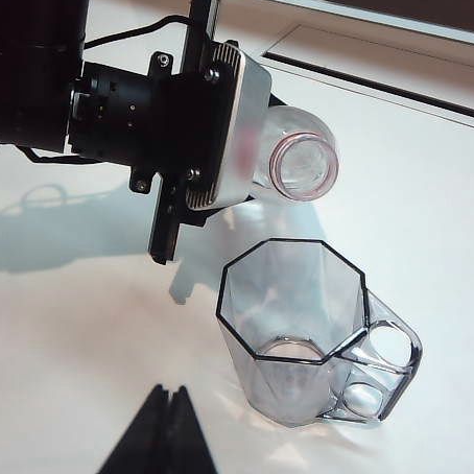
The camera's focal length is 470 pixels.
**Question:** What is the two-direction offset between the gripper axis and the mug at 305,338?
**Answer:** right by 6.9 cm; down by 17.1 cm

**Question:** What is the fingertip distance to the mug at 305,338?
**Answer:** 26.4 cm

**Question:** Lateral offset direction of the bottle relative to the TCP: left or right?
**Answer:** right

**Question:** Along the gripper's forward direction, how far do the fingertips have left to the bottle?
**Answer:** 16.2 cm

